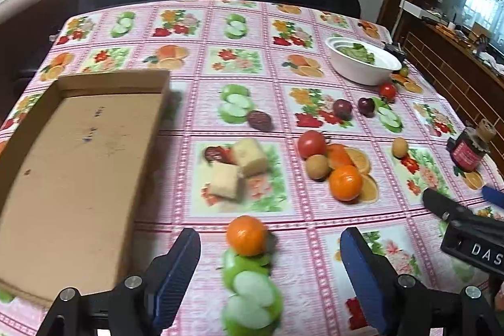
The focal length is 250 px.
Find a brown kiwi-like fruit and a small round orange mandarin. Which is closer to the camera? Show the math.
Brown kiwi-like fruit: pixel (317, 166), depth ≈ 25.4 cm
Small round orange mandarin: pixel (247, 235), depth ≈ 18.1 cm
Compare the depths: 18.1 < 25.4
Closer to the camera: small round orange mandarin
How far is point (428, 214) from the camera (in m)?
0.26
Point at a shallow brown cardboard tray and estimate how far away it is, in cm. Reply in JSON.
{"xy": [69, 164], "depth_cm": 21.5}
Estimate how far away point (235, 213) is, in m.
0.23
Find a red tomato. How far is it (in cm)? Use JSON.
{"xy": [311, 143], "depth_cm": 26.8}
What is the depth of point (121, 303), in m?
0.06
